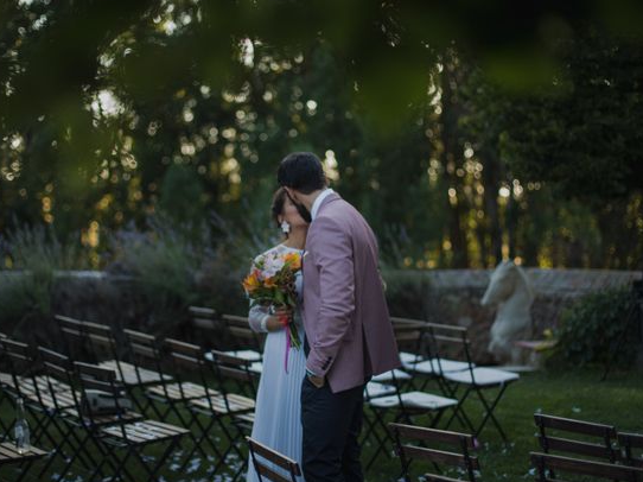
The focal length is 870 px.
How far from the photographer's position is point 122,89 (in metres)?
1.39

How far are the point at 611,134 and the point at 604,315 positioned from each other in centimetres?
194

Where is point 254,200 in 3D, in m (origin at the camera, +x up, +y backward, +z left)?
(0.79, -16.61, 1.29)

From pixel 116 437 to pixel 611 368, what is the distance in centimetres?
591

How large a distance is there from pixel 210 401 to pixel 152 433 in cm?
47

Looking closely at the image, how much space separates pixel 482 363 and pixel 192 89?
969cm

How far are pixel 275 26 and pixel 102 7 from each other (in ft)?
0.92

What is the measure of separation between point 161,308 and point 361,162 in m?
8.93

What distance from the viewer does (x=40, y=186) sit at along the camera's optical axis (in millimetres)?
1432

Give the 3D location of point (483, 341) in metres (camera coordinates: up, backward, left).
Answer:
(-1.29, -11.19, -2.08)

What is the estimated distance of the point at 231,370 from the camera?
5543mm

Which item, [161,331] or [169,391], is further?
[161,331]

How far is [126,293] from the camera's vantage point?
33.2ft

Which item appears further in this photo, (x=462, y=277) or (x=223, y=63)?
(x=462, y=277)

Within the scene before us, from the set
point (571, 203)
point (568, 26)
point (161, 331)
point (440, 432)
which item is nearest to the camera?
point (568, 26)

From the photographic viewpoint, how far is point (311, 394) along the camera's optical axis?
366cm

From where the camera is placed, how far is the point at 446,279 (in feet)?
37.8

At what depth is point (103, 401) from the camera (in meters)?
5.64

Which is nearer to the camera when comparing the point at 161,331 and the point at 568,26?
the point at 568,26

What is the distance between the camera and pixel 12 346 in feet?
19.0

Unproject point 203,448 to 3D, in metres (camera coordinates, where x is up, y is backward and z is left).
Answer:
(-1.59, -6.66, 0.91)

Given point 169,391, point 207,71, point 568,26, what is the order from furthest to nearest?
1. point 169,391
2. point 207,71
3. point 568,26

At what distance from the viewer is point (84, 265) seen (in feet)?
36.8
